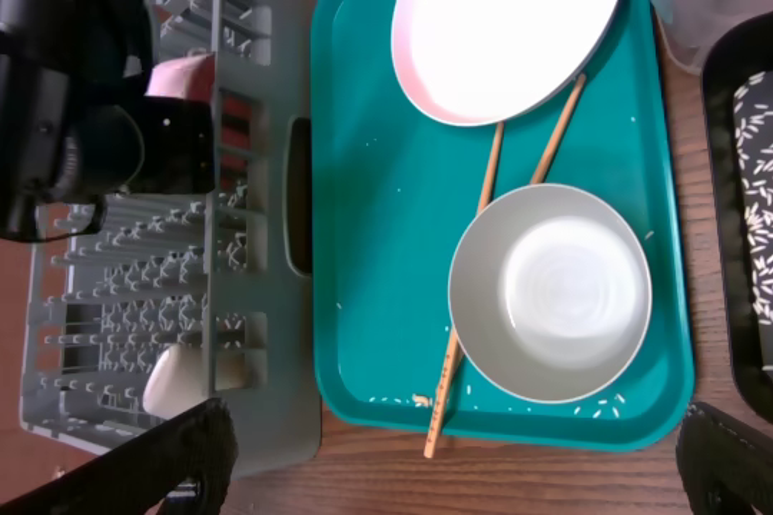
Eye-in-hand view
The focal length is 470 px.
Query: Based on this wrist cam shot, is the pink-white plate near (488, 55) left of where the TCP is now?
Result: No
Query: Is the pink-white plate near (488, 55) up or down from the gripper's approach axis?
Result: Up
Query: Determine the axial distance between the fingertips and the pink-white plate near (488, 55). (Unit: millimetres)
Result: 298 mm
